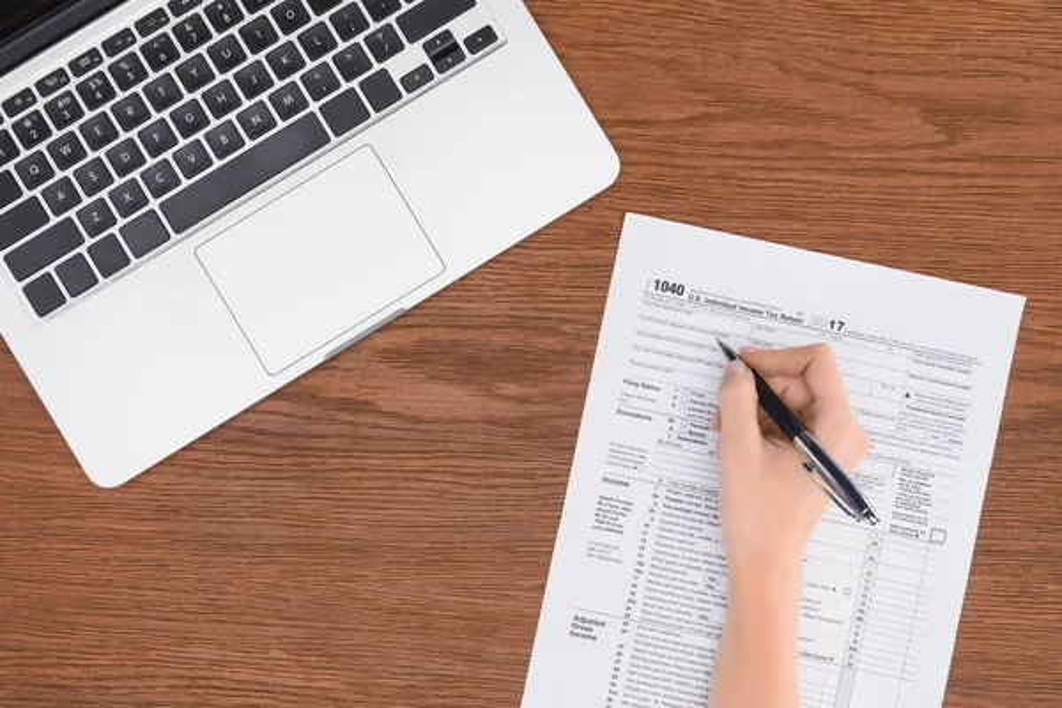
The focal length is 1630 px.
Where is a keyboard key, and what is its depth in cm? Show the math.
Pixel: (245, 174)
Endpoints: (167, 220), (323, 126)
Apparent span = sqrt((323 - 167)**2 + (220 - 126)**2) = 182 px
True span ~ 9.5 cm
Depth = focal length * true span / apparent span = 1630 * 9.5 / 182 = 85.1 cm
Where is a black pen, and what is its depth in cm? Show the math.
Pixel: (811, 450)
Endpoints: (721, 340), (871, 524)
Apparent span = sqrt((871 - 721)**2 + (524 - 340)**2) = 237 px
True span ~ 12.2 cm
Depth = focal length * true span / apparent span = 1630 * 12.2 / 237 = 83.9 cm
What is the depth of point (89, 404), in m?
0.856
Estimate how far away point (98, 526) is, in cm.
87.7
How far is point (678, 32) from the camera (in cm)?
87.7
